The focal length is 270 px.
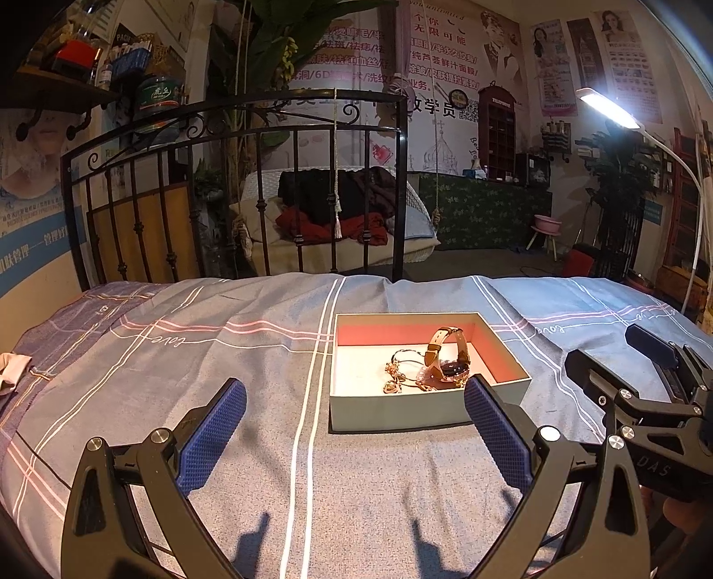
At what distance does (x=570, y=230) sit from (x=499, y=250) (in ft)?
3.279

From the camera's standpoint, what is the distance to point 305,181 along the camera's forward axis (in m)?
1.501

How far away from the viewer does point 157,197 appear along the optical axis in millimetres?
670

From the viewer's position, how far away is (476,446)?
0.209 m

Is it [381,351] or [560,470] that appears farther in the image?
[381,351]

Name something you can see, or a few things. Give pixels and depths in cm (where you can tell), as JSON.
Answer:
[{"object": "shallow pale green box", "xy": [391, 411], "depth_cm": 22.7}, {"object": "lit lamp", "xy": [608, 109]}, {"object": "tan strap", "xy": [447, 351], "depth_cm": 35.6}]

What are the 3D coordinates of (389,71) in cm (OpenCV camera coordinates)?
(32.4, -224.0, 197.1)

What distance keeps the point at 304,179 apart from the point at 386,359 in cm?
144.7

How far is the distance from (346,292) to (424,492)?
0.379 metres

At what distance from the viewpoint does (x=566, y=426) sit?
0.201 m

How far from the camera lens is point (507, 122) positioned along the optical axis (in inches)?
93.17

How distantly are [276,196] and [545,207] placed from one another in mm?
2963

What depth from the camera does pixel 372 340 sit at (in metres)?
0.367

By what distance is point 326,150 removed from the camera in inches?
87.00

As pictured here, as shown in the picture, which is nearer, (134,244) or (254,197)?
(134,244)

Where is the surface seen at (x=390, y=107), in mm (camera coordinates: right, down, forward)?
(325, -1842, 2127)

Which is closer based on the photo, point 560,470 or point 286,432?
point 560,470

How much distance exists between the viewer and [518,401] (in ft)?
0.774
